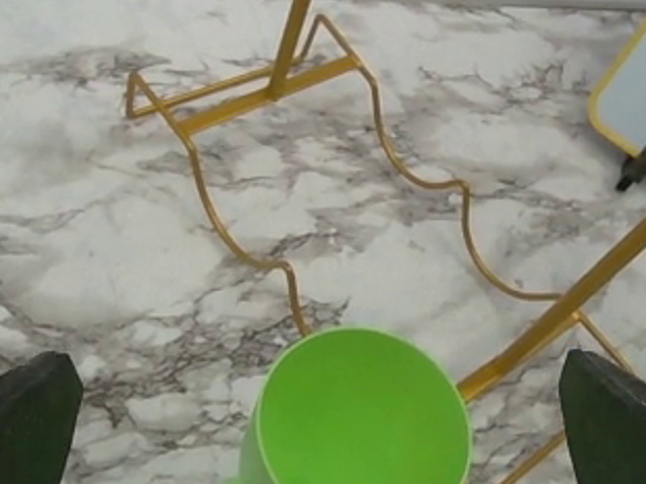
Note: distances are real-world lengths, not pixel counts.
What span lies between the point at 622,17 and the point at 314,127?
0.39 metres

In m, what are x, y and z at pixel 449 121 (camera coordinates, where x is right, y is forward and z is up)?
(0.102, 0.651, 0.096)

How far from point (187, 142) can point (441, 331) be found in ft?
0.67

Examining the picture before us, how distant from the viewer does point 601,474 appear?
0.408ft

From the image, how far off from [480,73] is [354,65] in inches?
6.14

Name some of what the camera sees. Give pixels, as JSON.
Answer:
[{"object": "green glass", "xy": [360, 447]}]

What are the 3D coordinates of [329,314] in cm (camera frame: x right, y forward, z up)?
(0.4, 52.0, -4.7)

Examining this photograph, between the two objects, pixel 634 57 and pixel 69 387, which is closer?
pixel 69 387

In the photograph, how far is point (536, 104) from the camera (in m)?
0.69

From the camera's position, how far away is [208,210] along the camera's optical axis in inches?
20.84

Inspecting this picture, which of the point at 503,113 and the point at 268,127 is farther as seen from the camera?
the point at 503,113

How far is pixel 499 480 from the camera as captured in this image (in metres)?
0.49

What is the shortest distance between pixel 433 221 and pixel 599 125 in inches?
7.22

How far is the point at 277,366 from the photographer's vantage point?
30.5 centimetres

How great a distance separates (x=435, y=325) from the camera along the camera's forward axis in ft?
1.76

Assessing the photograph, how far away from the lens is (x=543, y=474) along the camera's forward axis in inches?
19.59

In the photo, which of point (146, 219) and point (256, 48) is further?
point (256, 48)

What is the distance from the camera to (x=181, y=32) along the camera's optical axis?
0.62m
